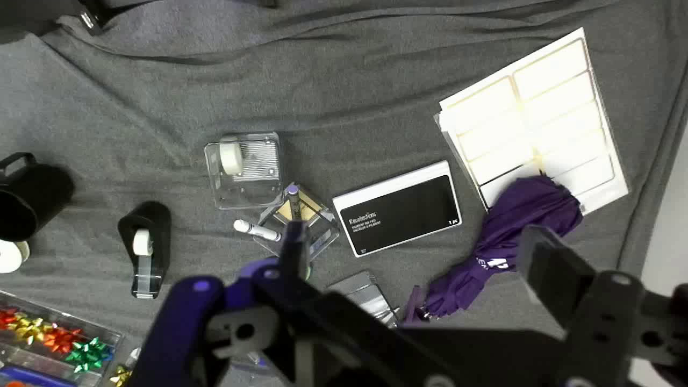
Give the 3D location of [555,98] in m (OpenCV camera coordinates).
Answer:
(0.329, -0.151, 0.618)

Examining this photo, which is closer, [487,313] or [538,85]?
[538,85]

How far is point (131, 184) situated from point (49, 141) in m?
0.126

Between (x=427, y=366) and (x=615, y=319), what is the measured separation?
0.163ft

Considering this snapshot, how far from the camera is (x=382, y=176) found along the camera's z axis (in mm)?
659

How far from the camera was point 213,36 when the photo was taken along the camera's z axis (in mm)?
534

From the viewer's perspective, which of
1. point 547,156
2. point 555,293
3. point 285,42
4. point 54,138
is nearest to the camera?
point 555,293

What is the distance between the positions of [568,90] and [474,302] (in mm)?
439

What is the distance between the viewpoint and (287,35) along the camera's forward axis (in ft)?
1.778

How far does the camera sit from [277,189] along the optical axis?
637mm

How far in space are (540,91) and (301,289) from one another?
62.2 centimetres

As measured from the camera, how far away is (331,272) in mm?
745

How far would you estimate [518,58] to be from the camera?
1.917 ft

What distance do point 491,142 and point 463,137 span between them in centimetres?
4.9

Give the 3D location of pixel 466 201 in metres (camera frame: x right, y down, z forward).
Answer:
(0.214, 0.011, 0.694)

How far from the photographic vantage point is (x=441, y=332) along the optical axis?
95mm

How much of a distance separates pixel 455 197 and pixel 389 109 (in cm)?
19.9

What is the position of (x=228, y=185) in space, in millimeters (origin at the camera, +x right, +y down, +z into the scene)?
(-190, -15, 641)

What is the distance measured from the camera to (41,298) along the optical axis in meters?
0.724

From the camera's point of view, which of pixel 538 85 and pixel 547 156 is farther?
pixel 547 156

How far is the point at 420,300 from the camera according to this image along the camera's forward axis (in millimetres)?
777

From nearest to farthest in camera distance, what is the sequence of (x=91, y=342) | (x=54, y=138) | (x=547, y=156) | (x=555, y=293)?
(x=555, y=293) < (x=54, y=138) < (x=547, y=156) < (x=91, y=342)
